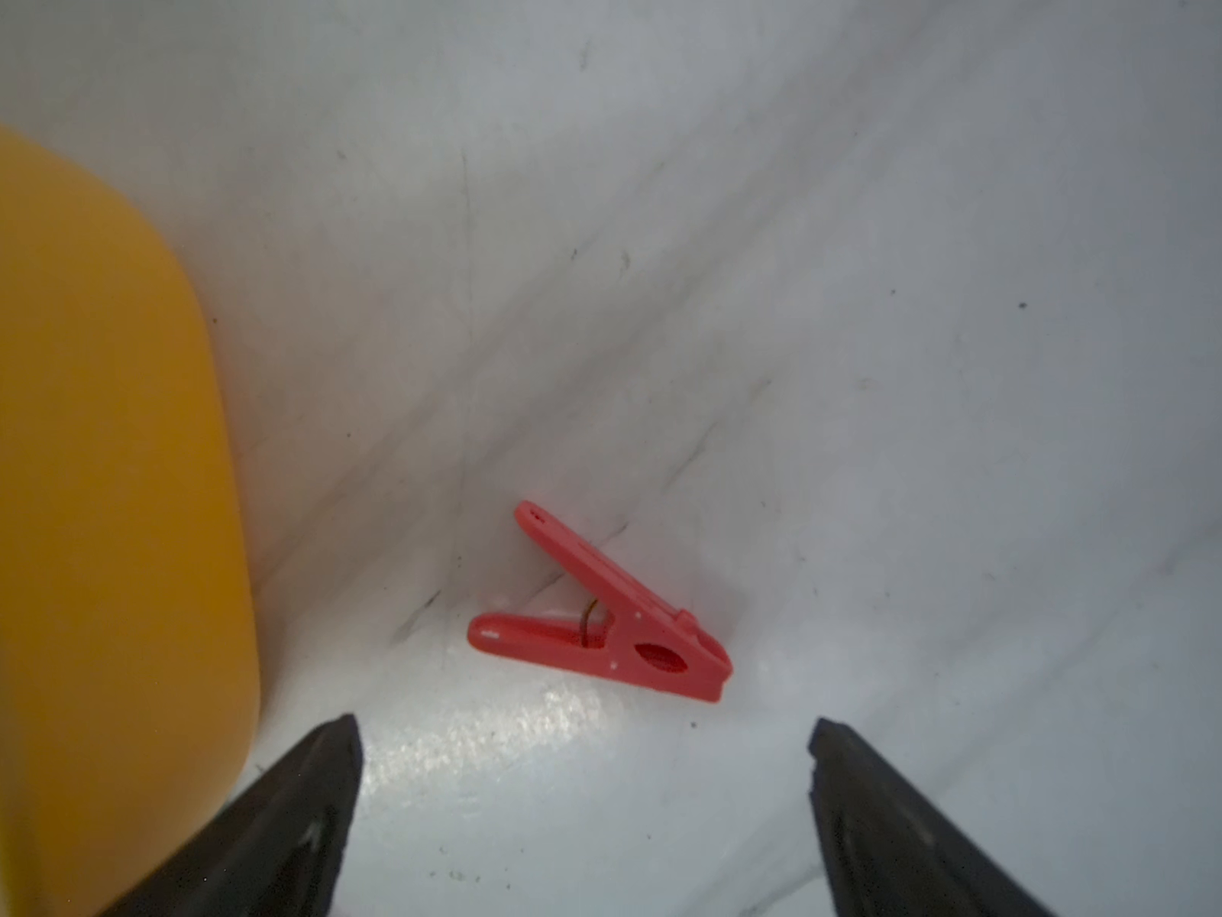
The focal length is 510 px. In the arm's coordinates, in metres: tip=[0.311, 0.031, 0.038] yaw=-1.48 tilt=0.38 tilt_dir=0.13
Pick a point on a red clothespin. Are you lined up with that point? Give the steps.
Red clothespin: at (646, 647)
Going straight down, the gripper lands at: (593, 684)
Offset right in the picture ≈ 0.011 m
Offset up in the picture ≈ 0.011 m
Picture right, in the arm's axes = (cos(yaw), sin(yaw)) = (cos(-1.48), sin(-1.48)) = (0.091, -0.996)
Picture up, in the arm's axes = (-sin(yaw), cos(yaw)) = (0.996, 0.091)
Move = offset right × picture right + offset up × picture up = 0.011 × (0.091, -0.996) + 0.011 × (0.996, 0.091) = (0.012, -0.010) m
New position = tip + move = (0.311, 0.031) + (0.012, -0.010) = (0.323, 0.021) m
Distance to move = √(0.012² + (-0.010)²) = 0.016 m
Lined up (within 0.02 m)? 0.016 < 0.02, so yes
